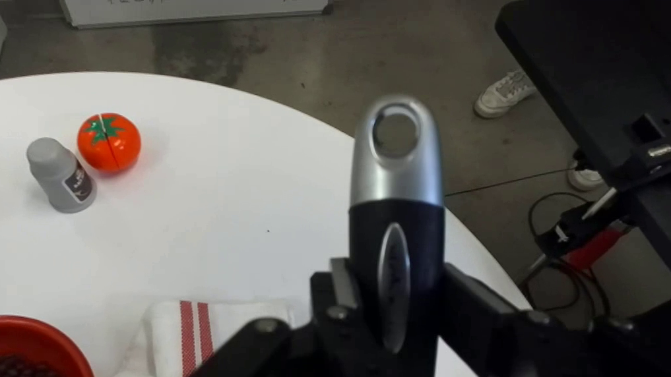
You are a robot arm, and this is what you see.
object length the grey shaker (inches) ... 3.0
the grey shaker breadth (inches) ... 1.5
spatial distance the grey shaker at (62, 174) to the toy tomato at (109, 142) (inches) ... 2.2
